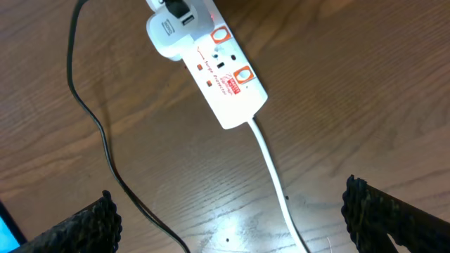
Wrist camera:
Query: Looking at the image, how far left or right of the fingertips is the phone?
a. 31.2 centimetres to the left b. 31.2 centimetres to the right
Result: a
Query: Advance the TCP 12 centimetres along its approach direction: would it remain short of the phone?
a. Yes b. No
Result: a
